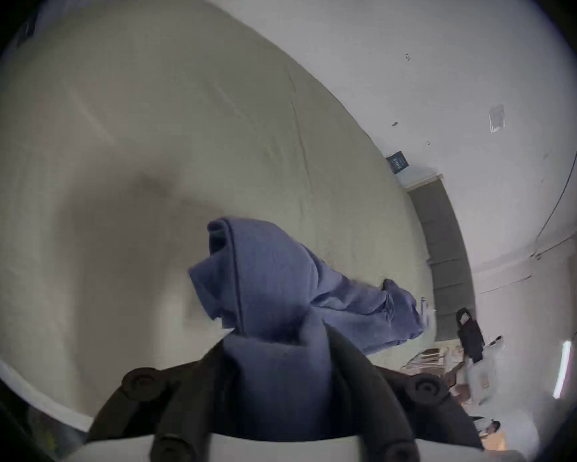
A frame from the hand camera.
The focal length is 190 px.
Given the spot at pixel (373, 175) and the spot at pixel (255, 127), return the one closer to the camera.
spot at pixel (255, 127)
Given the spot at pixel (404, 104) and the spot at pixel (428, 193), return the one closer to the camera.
spot at pixel (404, 104)
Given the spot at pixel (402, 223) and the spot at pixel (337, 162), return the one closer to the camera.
spot at pixel (337, 162)
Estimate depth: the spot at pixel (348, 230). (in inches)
14.9
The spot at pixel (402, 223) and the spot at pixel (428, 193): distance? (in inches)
26.9
